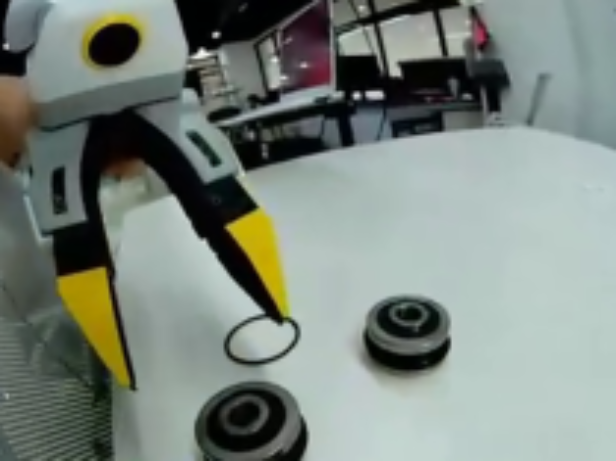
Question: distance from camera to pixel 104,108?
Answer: 14.4cm

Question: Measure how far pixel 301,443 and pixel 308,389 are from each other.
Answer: 3.9cm

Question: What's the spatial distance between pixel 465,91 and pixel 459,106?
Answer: 35.2cm

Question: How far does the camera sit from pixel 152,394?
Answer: 15.5cm

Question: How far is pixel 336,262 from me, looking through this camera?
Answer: 26.5cm

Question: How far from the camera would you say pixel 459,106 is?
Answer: 207.3cm

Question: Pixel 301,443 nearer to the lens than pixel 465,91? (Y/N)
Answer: Y

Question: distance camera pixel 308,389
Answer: 15.1cm

